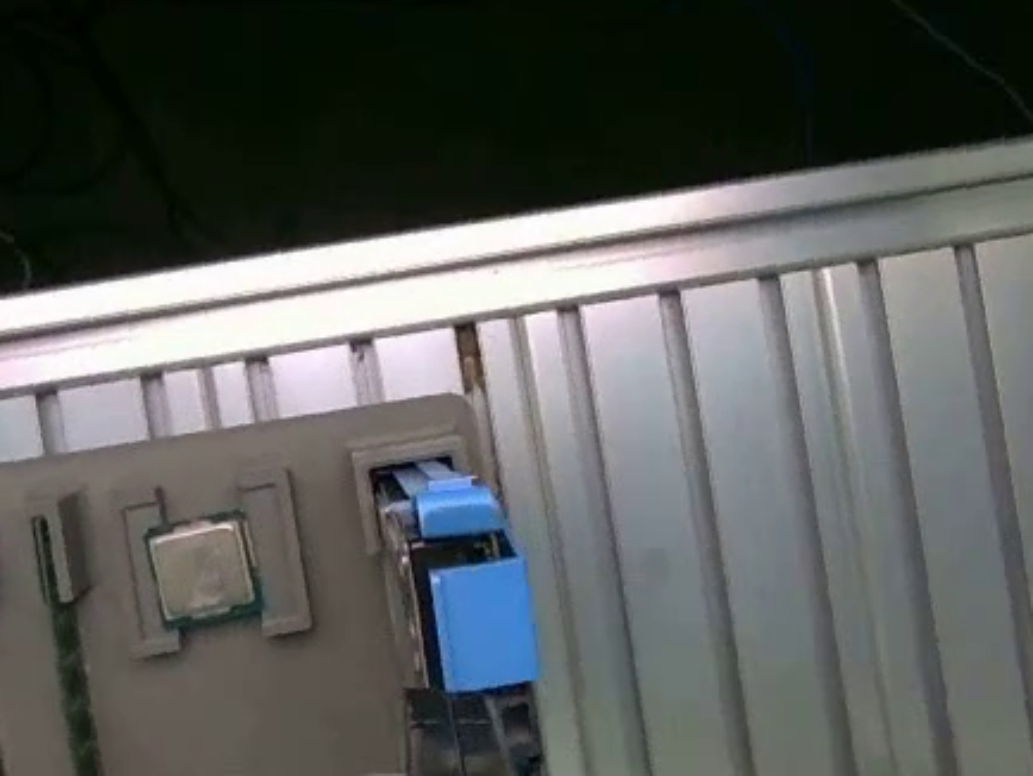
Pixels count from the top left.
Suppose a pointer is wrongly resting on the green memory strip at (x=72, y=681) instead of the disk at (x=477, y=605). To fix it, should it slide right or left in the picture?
right
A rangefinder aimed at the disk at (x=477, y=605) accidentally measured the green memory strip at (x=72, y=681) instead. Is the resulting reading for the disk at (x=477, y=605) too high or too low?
too high
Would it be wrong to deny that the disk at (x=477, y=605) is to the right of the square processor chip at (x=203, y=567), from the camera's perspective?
yes
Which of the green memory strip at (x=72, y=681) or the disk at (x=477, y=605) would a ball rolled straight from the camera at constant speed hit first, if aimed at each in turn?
the disk
